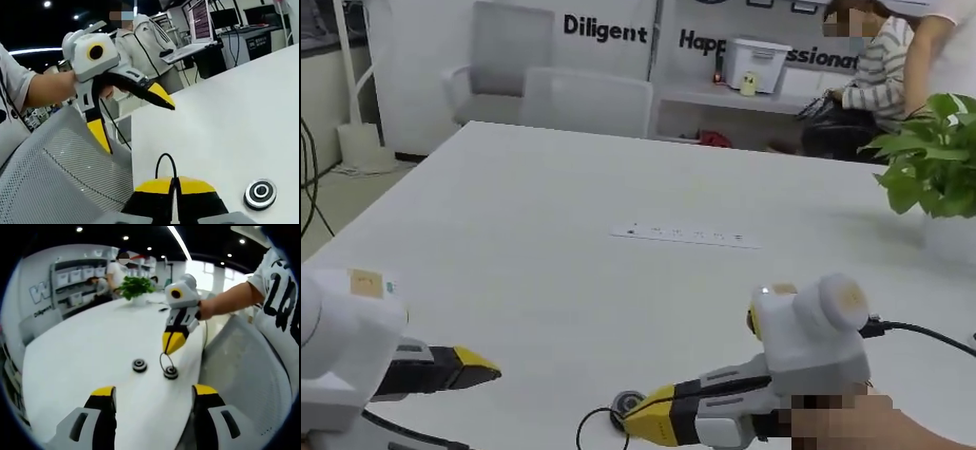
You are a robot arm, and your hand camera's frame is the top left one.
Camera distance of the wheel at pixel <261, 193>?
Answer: 12.5cm.
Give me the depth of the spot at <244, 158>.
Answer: It's roughly 20.3cm from the lens.
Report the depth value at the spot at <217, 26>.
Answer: Roughly 201.2cm from the viewpoint.
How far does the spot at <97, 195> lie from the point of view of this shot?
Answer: 22.4cm from the camera.
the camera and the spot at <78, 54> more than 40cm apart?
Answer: No
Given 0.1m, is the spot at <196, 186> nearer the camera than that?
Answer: Yes
